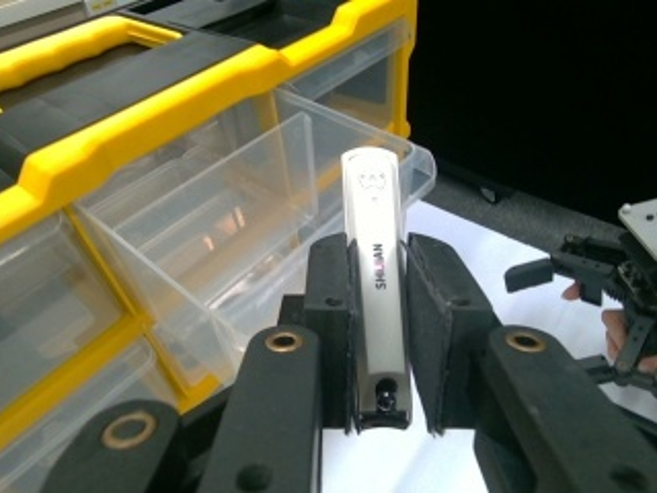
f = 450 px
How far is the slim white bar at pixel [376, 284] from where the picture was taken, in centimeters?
9.2 centimeters.

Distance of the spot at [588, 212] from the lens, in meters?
1.371 meters.

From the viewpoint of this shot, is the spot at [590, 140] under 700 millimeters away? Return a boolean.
False

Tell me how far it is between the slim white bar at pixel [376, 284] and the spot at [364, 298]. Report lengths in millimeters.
Roughly 4 millimeters.

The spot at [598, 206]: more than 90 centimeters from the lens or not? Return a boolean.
True

